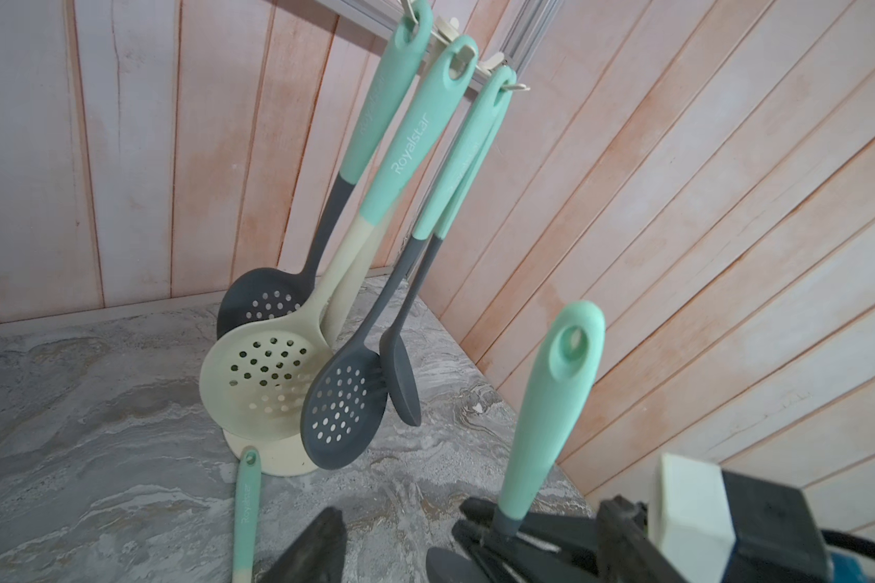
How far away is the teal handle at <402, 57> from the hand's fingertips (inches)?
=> 8 inches from the fingertips.
